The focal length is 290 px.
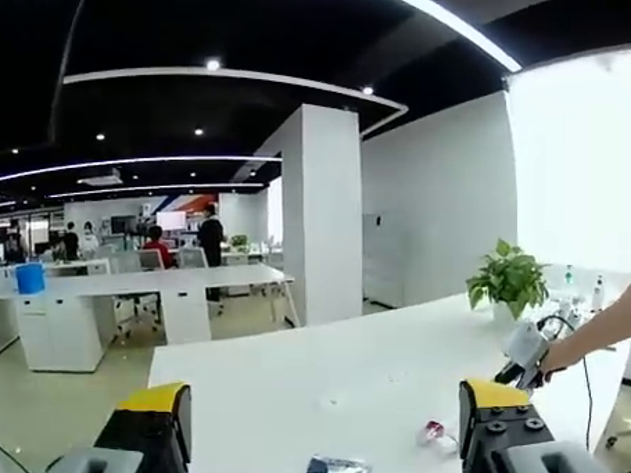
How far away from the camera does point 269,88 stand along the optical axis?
2.968 metres

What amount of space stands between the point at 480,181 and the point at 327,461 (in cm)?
284.5

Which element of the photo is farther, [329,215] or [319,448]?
[329,215]

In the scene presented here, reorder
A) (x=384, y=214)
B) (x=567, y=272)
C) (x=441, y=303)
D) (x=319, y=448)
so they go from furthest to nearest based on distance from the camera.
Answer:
(x=384, y=214) → (x=441, y=303) → (x=567, y=272) → (x=319, y=448)

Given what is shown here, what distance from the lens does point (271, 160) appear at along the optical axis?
516.8 centimetres

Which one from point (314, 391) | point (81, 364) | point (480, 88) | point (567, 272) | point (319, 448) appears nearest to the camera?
point (319, 448)

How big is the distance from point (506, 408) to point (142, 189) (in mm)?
6747

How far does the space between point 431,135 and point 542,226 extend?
1672 mm

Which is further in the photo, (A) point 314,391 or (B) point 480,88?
(B) point 480,88

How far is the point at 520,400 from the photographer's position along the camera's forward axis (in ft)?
0.246

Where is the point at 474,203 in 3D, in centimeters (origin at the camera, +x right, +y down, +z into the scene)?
(159.9, -35.3, 263.0)

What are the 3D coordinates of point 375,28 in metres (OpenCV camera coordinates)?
(0.478, -1.729, 1.942)

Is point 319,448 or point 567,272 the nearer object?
point 319,448

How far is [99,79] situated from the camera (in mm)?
2092

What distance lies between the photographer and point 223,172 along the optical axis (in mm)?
5638

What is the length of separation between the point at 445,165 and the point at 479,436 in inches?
130.40

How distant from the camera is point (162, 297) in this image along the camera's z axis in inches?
82.94

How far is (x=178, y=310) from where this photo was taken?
7.072ft

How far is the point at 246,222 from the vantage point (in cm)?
586.0

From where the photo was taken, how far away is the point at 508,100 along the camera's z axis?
2162 mm

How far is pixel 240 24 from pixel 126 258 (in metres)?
3.253

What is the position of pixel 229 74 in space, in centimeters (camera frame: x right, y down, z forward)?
(-79.3, -150.4, 232.7)

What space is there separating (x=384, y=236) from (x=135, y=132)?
3.931m
